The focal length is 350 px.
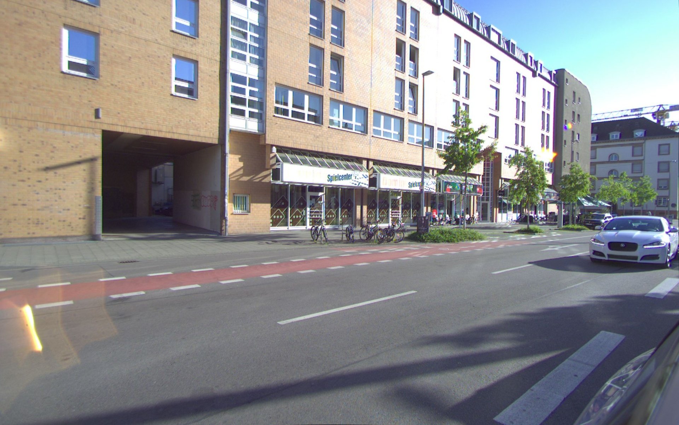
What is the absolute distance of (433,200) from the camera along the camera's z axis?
29935mm

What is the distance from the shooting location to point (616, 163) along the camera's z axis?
70.5 meters

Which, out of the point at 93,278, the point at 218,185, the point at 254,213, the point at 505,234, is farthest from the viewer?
the point at 505,234

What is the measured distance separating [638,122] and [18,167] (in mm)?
94867

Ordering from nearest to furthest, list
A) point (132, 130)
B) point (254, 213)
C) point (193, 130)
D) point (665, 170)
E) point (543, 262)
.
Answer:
point (543, 262) → point (132, 130) → point (193, 130) → point (254, 213) → point (665, 170)

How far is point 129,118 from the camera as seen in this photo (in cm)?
1471

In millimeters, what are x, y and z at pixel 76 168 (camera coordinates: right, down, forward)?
(-10005, -1498, 13581)

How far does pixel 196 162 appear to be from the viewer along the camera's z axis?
65.9 ft

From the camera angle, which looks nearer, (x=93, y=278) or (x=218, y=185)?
(x=93, y=278)

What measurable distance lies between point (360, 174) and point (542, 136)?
32.4 meters

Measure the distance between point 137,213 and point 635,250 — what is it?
3182cm

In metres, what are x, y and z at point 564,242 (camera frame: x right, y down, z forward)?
(11.84, 1.67, 18.07)

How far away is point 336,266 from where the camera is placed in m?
9.49

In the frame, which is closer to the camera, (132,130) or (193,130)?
(132,130)

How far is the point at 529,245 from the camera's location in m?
16.1

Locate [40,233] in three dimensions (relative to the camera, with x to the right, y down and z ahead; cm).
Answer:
(-1084, 88, 1293)

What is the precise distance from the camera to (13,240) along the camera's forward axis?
40.8 feet

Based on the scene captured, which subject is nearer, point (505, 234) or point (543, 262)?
point (543, 262)

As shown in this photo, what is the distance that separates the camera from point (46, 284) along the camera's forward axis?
22.9 feet

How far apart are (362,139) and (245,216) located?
9424 millimetres

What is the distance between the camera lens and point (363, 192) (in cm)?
2463

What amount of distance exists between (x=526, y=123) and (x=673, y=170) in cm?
4777

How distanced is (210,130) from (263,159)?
3450mm
